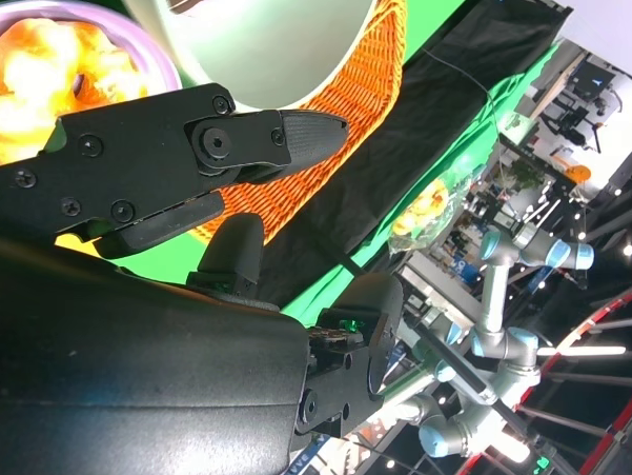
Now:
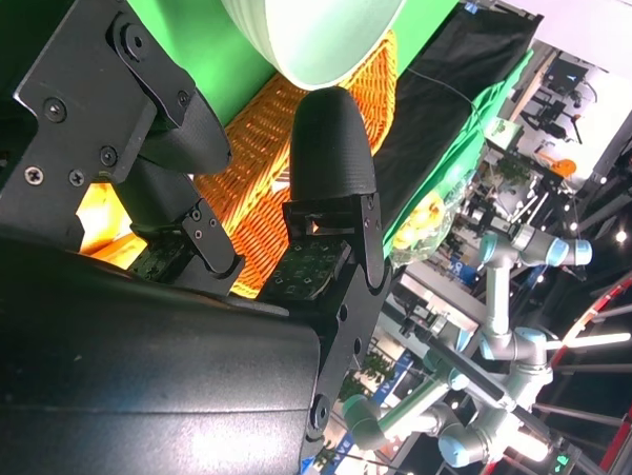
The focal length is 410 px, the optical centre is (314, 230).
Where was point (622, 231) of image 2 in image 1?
[629, 244]
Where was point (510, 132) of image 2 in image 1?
[524, 127]
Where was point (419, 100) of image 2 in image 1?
[434, 85]
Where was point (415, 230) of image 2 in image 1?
[416, 216]
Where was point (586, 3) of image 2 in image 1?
[622, 4]
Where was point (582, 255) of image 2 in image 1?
[583, 259]
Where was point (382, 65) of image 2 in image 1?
[390, 33]
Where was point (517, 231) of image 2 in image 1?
[520, 228]
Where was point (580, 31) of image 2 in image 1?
[612, 33]
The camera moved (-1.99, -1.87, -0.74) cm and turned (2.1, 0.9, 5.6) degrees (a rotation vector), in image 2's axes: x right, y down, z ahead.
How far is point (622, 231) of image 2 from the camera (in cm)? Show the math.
In image 1: (629, 244)
Lens distortion: small
Without the rotation = (629, 244) rotated by (-2.1, -0.9, -5.6) degrees = (620, 229)
Disparity in x = 620 − 622 = -2 px, too small to triangulate
Depth ≈ 501.1 cm
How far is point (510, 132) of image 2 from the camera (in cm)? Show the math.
In image 1: (524, 127)
Lens distortion: small
Without the rotation = (524, 127) rotated by (-2.1, -0.9, -5.6) degrees = (504, 124)
Disparity in y = 124 − 132 = -8 px, too small to triangulate
Depth ≈ 115.4 cm
